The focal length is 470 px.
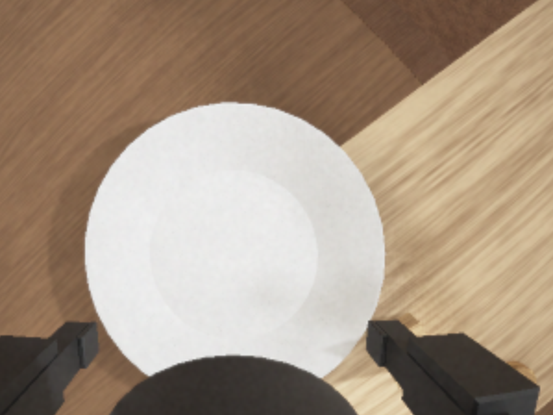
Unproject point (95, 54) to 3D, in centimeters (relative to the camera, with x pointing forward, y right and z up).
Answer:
(40.7, -17.2, 14.9)

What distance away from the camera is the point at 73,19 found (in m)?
0.409

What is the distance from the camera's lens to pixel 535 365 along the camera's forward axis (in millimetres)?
385

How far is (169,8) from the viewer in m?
0.404

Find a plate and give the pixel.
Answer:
[235, 243]

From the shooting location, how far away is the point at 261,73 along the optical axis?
15.74 inches

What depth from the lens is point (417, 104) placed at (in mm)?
393

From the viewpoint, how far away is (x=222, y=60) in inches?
15.80

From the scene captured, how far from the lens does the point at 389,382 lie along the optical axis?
0.391m

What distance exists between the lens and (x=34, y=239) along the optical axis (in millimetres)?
408
